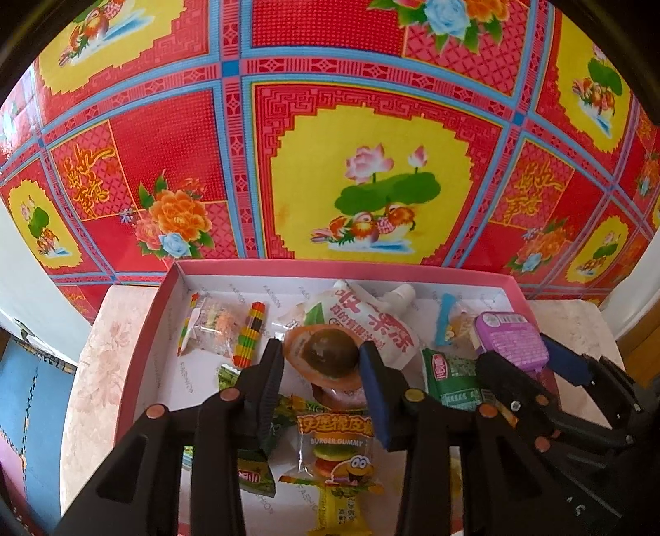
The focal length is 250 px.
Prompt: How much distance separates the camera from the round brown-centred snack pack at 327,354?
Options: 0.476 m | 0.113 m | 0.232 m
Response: 0.113 m

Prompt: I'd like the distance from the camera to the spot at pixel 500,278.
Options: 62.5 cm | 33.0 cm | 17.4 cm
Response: 17.4 cm

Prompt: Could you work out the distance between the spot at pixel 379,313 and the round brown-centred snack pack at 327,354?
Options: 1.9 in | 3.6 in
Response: 1.9 in

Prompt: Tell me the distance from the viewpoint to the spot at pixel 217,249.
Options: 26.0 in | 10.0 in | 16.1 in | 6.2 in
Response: 6.2 in

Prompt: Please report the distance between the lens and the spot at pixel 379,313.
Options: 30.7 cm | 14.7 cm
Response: 14.7 cm

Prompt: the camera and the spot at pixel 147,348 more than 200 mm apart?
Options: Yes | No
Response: No

